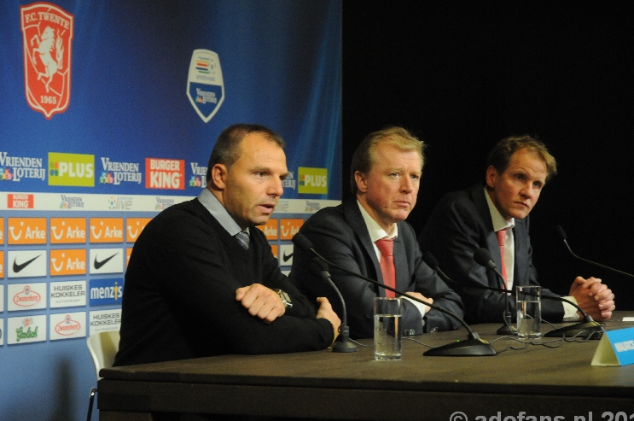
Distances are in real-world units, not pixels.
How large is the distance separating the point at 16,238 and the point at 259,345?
65.2 inches

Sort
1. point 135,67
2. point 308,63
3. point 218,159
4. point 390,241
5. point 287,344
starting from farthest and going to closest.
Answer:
point 308,63 > point 135,67 > point 390,241 > point 218,159 > point 287,344

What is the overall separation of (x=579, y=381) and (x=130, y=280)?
4.67 ft

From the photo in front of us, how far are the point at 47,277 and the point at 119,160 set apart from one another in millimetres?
670

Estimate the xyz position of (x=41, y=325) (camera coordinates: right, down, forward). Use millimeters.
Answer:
(-1197, 500, 3706)

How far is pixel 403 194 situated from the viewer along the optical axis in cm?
348

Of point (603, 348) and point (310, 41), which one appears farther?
point (310, 41)

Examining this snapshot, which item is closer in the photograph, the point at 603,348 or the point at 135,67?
the point at 603,348

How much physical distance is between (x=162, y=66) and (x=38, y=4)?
76cm

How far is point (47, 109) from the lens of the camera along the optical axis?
3.77 metres

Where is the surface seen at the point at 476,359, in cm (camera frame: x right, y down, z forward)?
(42, 39, 224)

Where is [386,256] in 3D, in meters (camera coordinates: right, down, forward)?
(0.28, 0.19, 3.47)

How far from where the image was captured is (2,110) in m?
3.61

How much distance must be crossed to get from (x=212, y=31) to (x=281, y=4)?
24.5 inches

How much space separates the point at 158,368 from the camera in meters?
2.12

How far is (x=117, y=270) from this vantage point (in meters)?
4.08

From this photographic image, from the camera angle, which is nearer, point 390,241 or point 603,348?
point 603,348

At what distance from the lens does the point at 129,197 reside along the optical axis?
412 cm

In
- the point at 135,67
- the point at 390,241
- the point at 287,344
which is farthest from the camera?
the point at 135,67

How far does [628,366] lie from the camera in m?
2.07

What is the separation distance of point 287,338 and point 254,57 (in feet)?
9.10

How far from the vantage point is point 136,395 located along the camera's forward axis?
2068 millimetres

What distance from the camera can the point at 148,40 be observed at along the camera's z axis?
428 cm
